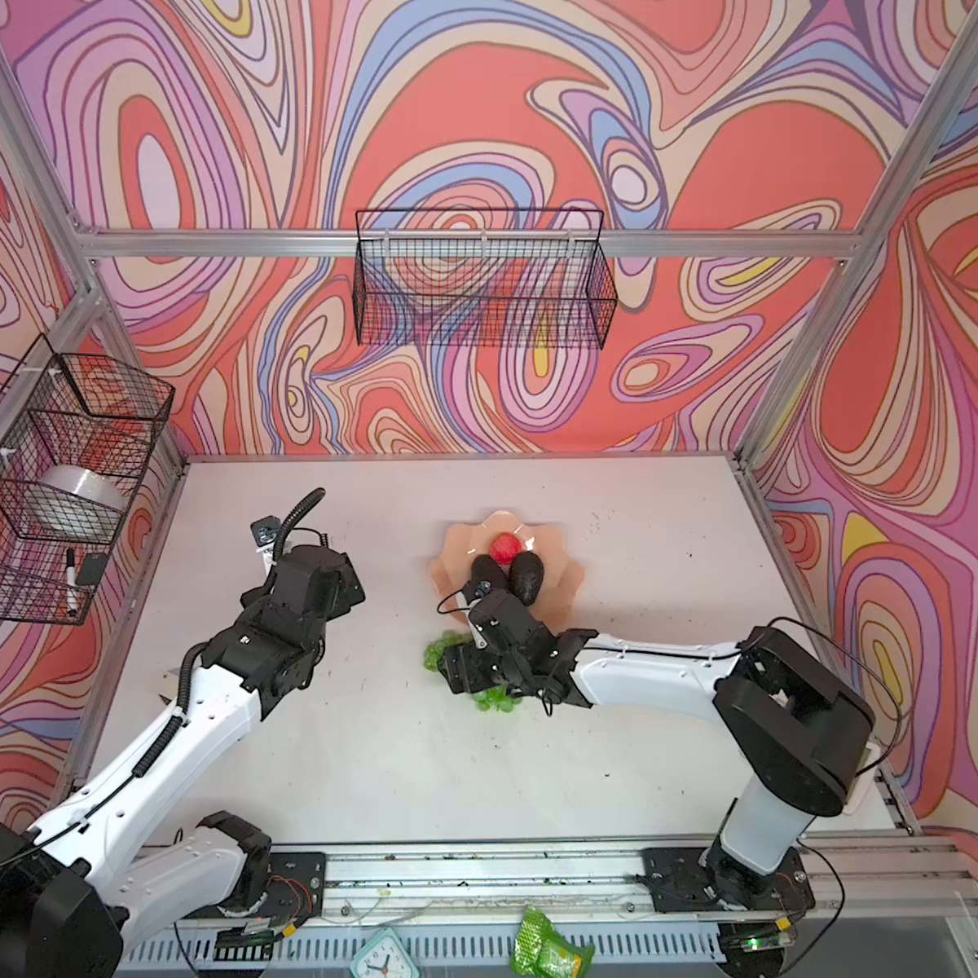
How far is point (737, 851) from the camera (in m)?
0.634
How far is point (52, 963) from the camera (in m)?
0.380
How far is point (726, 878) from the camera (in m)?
0.653
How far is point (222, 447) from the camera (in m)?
1.252
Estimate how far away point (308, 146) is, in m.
0.844
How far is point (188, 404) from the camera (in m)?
1.170
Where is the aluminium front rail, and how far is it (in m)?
(934, 882), 0.770 m
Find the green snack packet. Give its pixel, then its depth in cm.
(540, 949), 70.1 cm
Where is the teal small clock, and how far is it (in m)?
(385, 956), 0.684 m
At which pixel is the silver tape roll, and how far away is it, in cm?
(79, 499), 71.1 cm
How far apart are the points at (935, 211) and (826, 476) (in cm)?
40.9
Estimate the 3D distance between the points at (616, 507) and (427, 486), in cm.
38.9
